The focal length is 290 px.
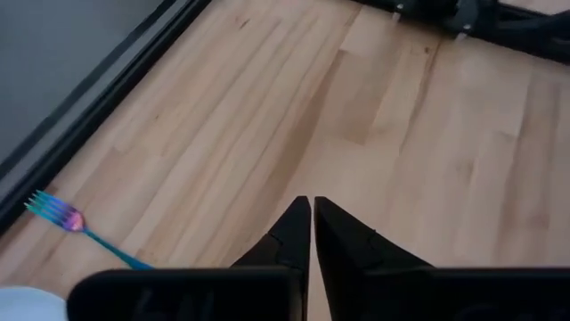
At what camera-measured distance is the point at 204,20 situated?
1.602ft

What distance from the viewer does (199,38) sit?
1.546 ft

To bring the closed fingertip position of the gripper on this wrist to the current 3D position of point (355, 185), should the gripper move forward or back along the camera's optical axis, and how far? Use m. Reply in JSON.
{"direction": "forward", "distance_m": 0.251}

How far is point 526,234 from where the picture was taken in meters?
0.332

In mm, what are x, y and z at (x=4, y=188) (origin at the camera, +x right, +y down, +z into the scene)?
(-349, 31, 353)

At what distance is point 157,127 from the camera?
0.399 meters

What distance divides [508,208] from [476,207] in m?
0.039

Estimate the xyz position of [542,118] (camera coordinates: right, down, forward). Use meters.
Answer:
(0.358, -0.064, 0.399)

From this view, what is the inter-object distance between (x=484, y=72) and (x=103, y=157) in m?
0.562

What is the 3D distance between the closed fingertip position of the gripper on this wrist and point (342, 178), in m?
0.261

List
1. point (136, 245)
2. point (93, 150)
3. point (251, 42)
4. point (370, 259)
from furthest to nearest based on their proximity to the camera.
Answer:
point (251, 42) > point (93, 150) > point (136, 245) > point (370, 259)

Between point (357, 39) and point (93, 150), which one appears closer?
point (93, 150)

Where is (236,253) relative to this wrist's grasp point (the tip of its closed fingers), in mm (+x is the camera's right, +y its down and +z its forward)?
(-68, 83, 218)

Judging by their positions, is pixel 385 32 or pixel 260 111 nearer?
pixel 260 111

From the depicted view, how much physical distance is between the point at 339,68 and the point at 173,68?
0.257 m

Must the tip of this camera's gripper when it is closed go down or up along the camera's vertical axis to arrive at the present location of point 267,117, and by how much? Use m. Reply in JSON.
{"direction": "up", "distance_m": 0.084}

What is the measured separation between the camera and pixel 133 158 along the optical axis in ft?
1.245

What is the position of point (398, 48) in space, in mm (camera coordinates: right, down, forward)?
(177, -183, 456)

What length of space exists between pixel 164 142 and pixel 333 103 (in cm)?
24.0

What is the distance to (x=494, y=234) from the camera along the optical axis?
1.091ft

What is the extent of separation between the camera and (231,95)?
421 mm

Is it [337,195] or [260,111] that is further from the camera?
[260,111]

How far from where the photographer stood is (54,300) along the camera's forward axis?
0.937ft

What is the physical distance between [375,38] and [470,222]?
1.017ft

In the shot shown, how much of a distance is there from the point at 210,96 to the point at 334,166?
0.205m

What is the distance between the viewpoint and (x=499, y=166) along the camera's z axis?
0.369m

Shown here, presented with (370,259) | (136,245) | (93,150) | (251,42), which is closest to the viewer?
(370,259)
